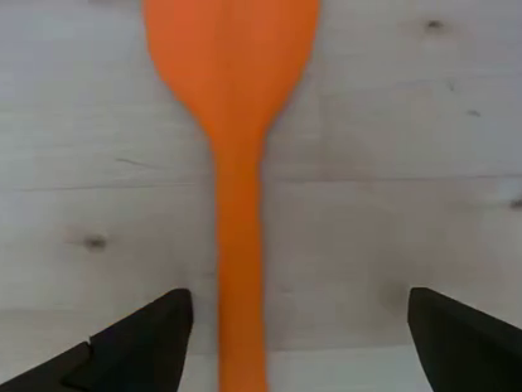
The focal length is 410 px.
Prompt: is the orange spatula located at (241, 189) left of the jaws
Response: yes

